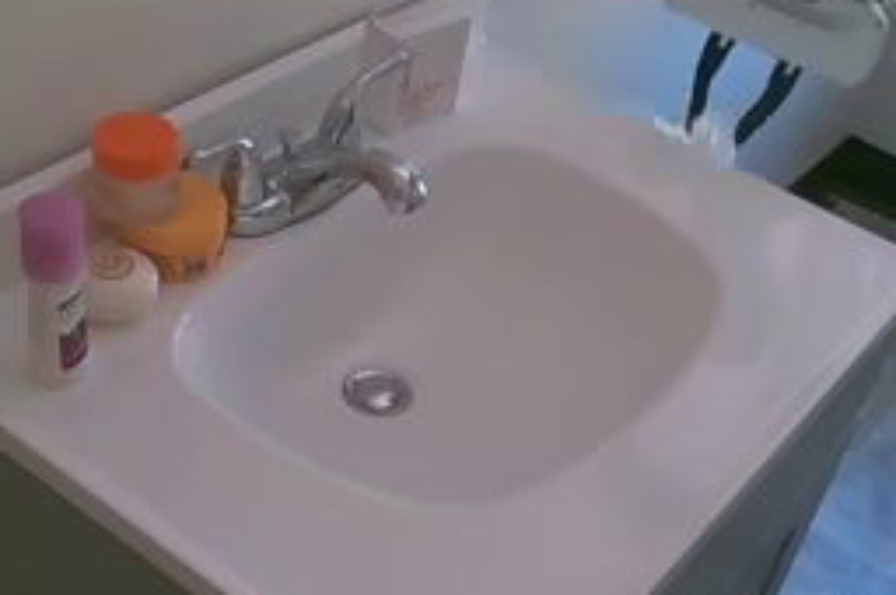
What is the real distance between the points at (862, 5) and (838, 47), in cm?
4.3
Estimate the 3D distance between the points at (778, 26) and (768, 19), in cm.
1.1
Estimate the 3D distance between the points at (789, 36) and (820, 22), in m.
0.03
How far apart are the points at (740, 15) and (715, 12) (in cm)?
2.2
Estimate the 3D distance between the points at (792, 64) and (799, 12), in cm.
4.9
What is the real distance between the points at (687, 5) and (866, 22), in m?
0.15
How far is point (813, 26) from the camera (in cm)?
119.5
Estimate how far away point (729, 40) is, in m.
1.22
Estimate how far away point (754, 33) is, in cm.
120.6
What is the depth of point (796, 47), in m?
1.21
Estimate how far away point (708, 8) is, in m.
1.20
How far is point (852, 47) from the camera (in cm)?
119.9
